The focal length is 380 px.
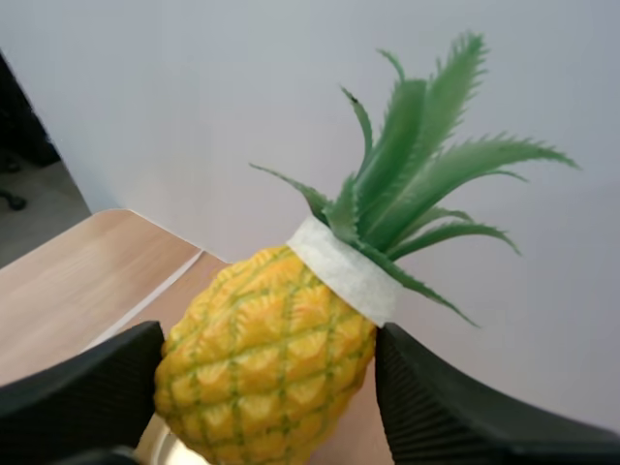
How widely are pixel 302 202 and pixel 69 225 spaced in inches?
63.52

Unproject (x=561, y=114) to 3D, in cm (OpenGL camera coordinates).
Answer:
(14.3, 7.0, -21.4)

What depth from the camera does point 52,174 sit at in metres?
1.90

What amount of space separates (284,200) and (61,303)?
0.34 m

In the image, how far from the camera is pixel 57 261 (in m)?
0.55

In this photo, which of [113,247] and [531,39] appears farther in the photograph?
[113,247]

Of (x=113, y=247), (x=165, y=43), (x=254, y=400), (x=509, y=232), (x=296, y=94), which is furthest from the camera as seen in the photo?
(x=113, y=247)

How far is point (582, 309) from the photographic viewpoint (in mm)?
282

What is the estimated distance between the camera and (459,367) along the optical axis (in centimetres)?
41.0

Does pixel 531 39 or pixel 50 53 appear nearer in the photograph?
pixel 531 39

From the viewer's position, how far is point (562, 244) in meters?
0.26

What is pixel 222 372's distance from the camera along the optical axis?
0.293ft

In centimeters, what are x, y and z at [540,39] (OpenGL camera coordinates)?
(12.1, 10.5, -19.8)

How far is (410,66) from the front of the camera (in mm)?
244

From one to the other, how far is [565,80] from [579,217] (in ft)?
0.30

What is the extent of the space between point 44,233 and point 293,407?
186.7 centimetres

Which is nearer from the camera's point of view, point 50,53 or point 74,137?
point 50,53

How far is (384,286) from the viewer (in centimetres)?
10.5

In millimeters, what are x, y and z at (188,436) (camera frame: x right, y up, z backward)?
(-32, -52, -96)

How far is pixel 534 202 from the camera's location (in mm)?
254

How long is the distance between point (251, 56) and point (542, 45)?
211mm

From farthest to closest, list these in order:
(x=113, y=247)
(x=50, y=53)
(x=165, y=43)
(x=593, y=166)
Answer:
1. (x=113, y=247)
2. (x=50, y=53)
3. (x=165, y=43)
4. (x=593, y=166)

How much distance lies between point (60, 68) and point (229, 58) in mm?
317
